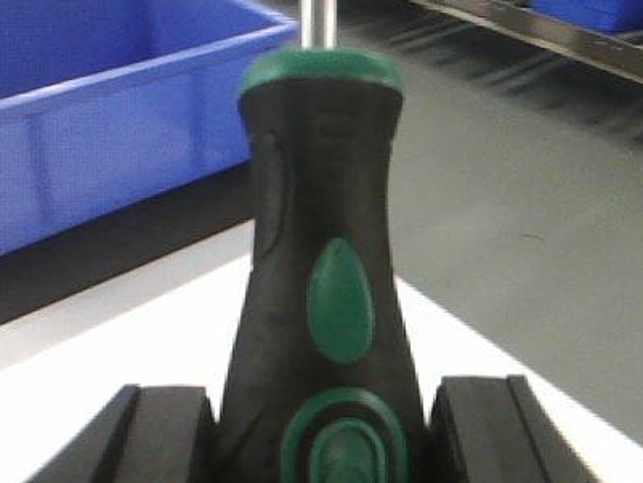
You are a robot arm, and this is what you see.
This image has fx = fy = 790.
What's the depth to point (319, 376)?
About 10.1 cm.
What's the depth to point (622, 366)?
About 183.2 cm.
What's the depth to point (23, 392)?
About 73.1 cm.
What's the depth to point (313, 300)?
About 10.4 cm.
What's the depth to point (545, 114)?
About 286.2 cm.
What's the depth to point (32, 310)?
About 81.8 cm.
